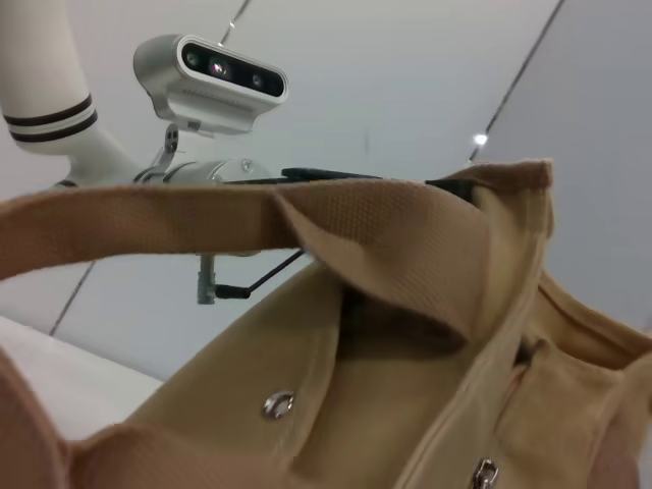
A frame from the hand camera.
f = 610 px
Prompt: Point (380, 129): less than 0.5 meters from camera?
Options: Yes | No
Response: No

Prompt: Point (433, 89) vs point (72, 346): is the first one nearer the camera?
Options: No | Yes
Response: No

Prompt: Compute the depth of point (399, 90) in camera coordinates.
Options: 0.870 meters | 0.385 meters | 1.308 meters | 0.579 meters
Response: 0.870 meters

